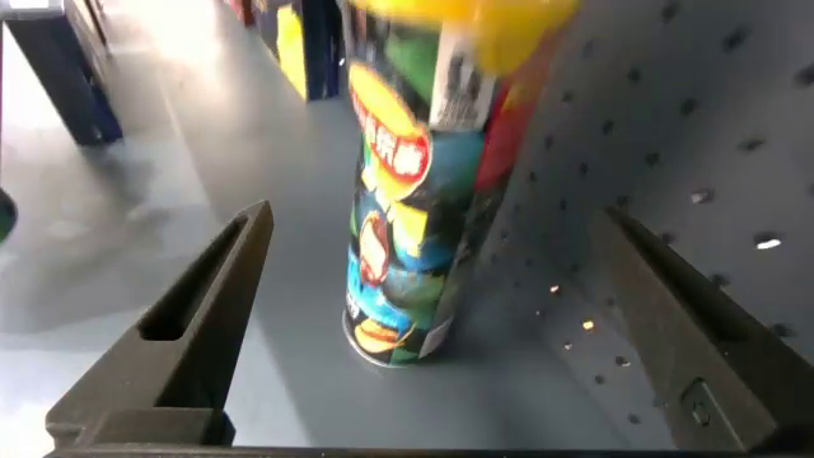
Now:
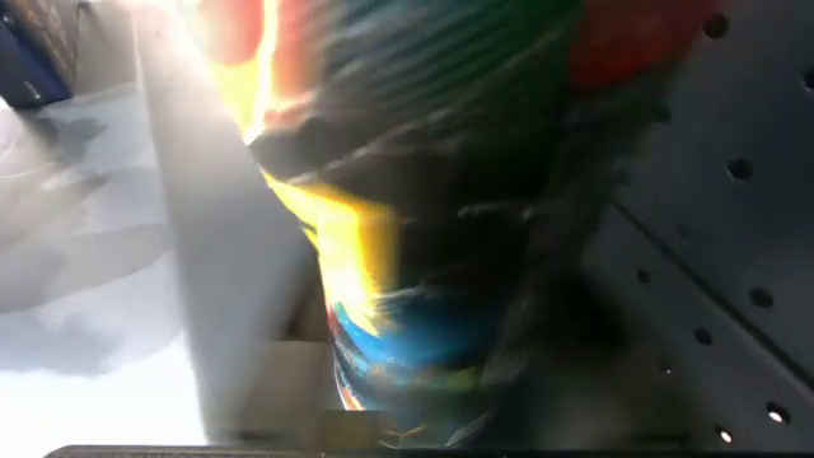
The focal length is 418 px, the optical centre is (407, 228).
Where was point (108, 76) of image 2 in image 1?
[146, 119]
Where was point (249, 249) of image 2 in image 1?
[283, 253]
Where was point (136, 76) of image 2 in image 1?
[170, 119]
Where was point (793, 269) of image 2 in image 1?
[585, 253]
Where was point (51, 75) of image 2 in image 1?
[114, 121]
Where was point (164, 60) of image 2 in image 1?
[190, 107]
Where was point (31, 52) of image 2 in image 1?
[106, 105]
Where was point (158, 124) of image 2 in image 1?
[195, 160]
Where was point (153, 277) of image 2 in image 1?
hidden
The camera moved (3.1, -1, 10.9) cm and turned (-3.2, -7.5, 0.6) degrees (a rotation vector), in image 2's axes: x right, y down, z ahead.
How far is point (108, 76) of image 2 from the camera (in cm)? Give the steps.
Same point in image 1: (146, 119)
Lens distortion: small
Without the rotation = (146, 119) rotated by (3.2, 7.5, -0.6) degrees = (212, 104)
Parallax in x = 212 - 108 = 104 px
Pixels from centre = 212 - 407 = -195 px
Depth = (focal length * move right - pixels from centre * move ahead) / parallax = (418 * 3.1 - (-195) * 10.9) / 104 = (1295.8 - (-2125.5)) / 104 = 3421.3 / 104 = 32.9 cm
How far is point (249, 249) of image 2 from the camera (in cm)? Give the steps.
Same point in image 1: (283, 253)
Lens distortion: small
Without the rotation = (283, 253) rotated by (3.2, 7.5, -0.6) degrees = (341, 230)
Parallax in x = 341 - 249 = 92 px
Pixels from centre = 341 - 407 = -66 px
Depth = (focal length * move right - pixels from centre * move ahead) / parallax = (418 * 3.1 - (-66) * 10.9) / 92 = (1295.8 - (-719.4)) / 92 = 2015.2 / 92 = 21.9 cm
